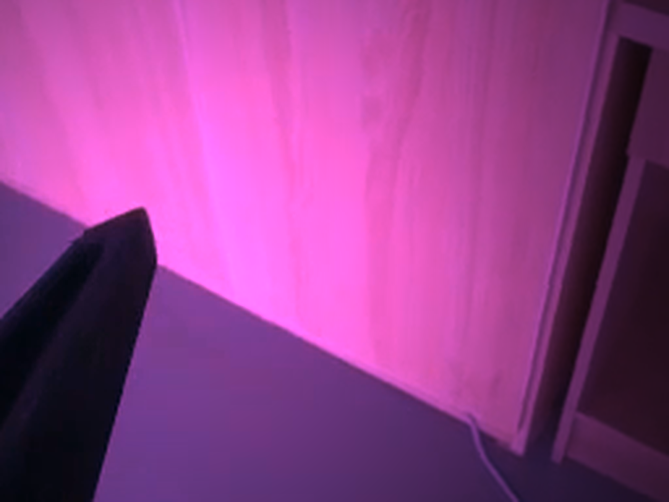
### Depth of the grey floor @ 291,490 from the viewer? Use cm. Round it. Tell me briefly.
Maybe 110 centimetres.

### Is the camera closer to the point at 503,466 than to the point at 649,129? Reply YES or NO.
NO

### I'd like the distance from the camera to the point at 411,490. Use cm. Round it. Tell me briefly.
Somewhere near 109 centimetres.

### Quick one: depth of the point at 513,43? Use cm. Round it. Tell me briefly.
About 69 centimetres.

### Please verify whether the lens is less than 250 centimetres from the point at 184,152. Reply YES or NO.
YES

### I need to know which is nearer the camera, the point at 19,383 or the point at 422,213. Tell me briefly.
Going with the point at 19,383.

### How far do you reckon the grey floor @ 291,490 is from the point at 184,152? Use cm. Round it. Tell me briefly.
44 centimetres

